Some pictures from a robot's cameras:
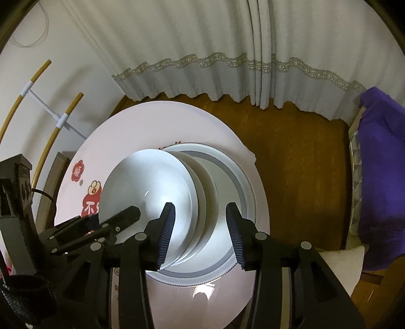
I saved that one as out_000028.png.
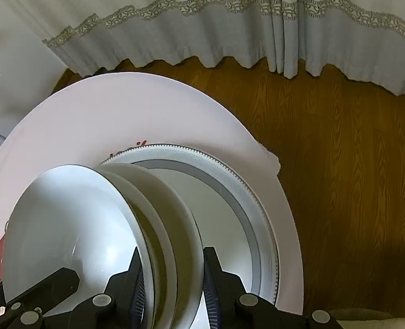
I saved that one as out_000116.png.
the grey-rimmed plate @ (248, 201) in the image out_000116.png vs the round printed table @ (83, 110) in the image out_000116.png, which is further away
the round printed table
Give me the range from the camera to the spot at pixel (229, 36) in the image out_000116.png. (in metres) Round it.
1.00 metres
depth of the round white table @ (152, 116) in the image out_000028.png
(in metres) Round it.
0.34 metres
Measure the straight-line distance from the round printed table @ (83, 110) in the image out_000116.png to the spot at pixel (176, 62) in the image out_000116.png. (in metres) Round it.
1.06 metres
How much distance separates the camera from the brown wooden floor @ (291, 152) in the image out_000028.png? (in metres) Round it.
0.89 metres
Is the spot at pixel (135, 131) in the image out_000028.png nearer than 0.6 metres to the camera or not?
yes
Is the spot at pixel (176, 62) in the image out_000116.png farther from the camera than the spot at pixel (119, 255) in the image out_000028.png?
yes
